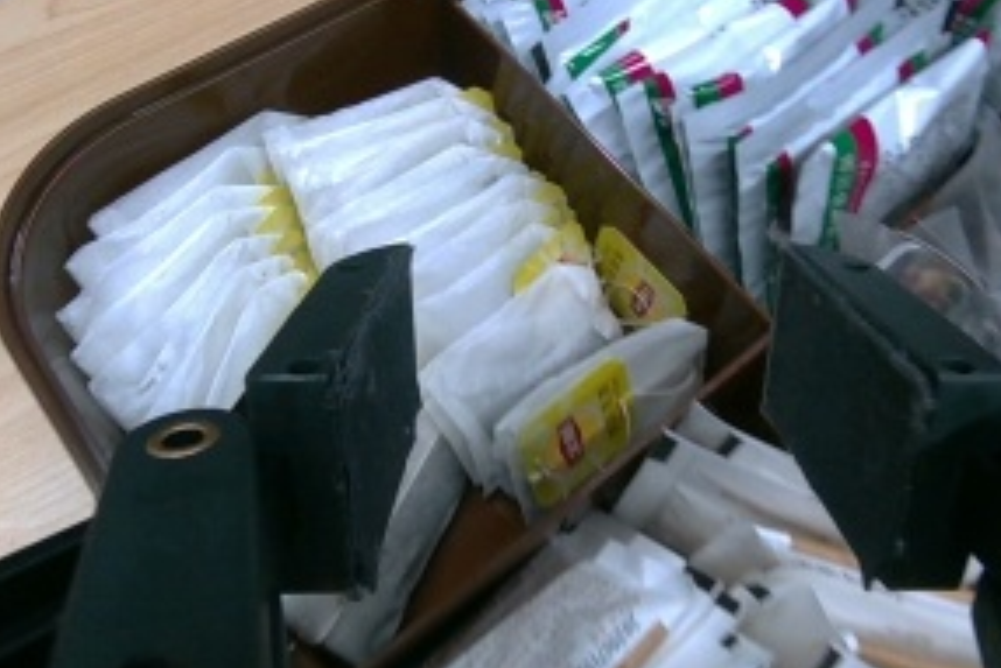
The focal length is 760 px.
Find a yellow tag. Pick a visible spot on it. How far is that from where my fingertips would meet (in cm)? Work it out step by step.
Where the fingertips would meet: at (611, 365), depth ≈ 11.2 cm
Yellow tag: at (575, 435), depth ≈ 16.7 cm
Forward = object depth − fingertip depth = 16.7 − 11.2 = 5.5 cm
Right of the fingertips ≈ -0.3 cm
Down from the fingertips ≈ 1.9 cm
Straight-line distance = √(forward² + right² + down²) = √(5.5² + (-0.3)² + 1.9²) = 5.8 cm
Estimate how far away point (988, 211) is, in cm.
17.8
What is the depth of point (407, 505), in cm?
17.1
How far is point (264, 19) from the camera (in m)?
0.262
